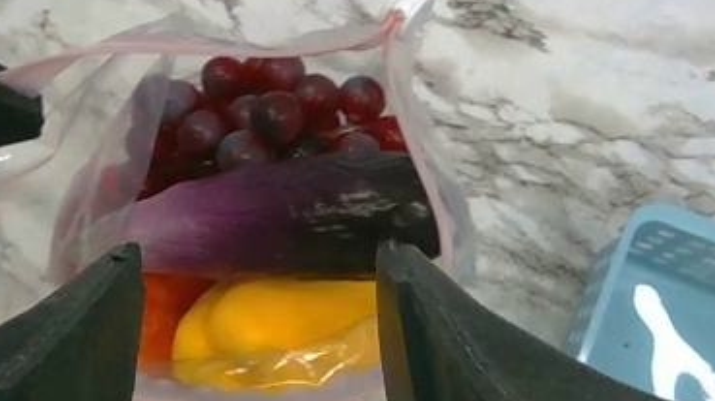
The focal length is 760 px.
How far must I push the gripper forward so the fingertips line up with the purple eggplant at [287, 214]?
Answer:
About 7.1 centimetres along the axis.
